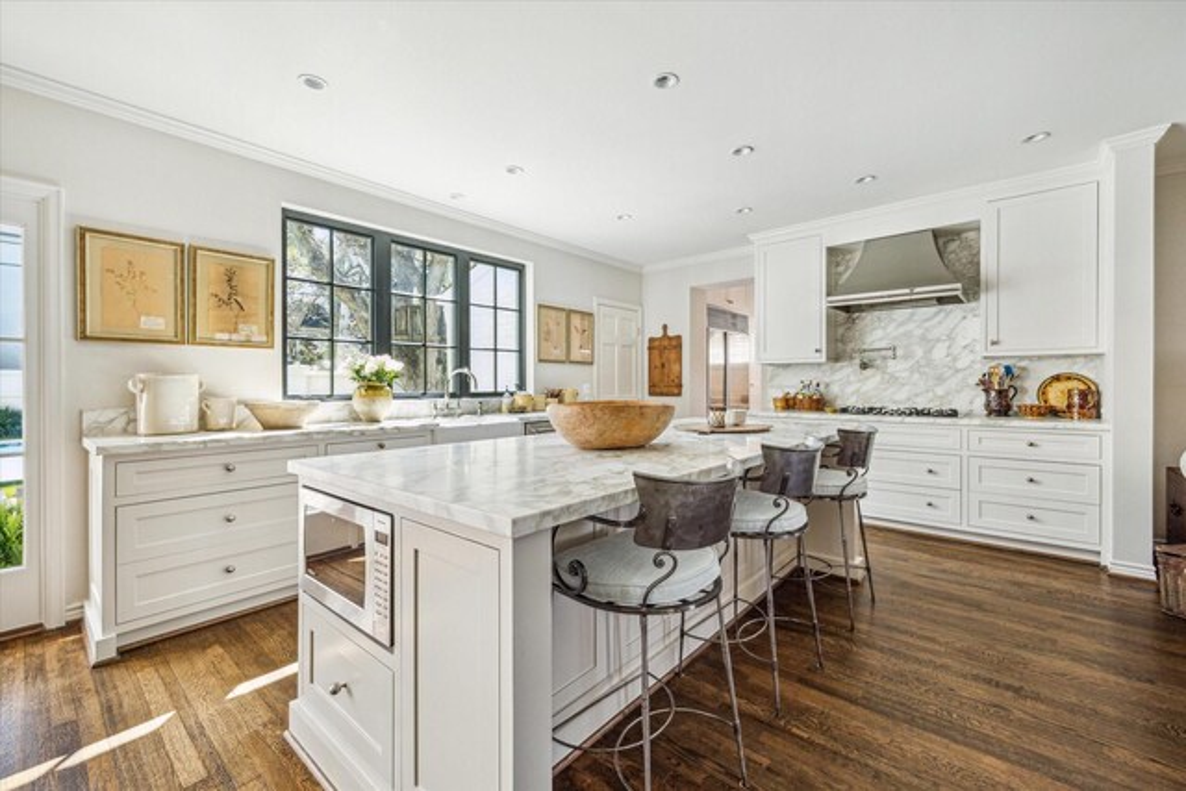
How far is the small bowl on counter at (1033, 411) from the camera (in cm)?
371.9
